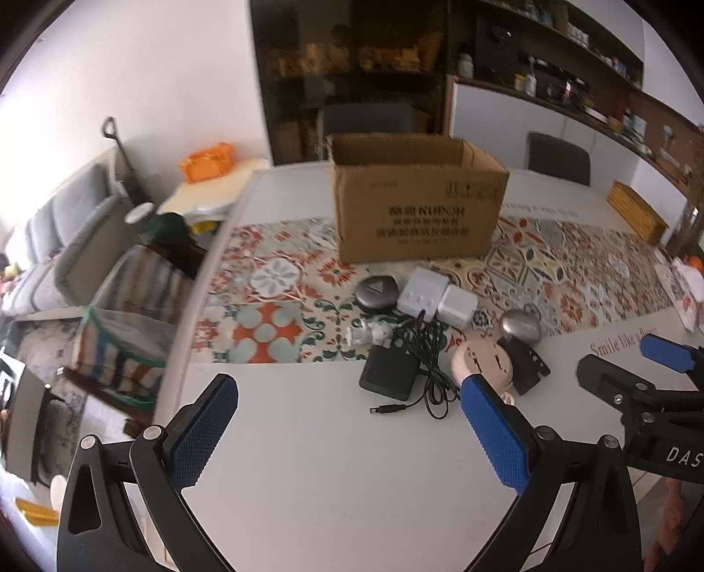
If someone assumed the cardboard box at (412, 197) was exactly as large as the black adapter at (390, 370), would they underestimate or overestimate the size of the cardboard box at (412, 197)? Underestimate.
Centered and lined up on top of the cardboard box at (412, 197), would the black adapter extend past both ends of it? No.
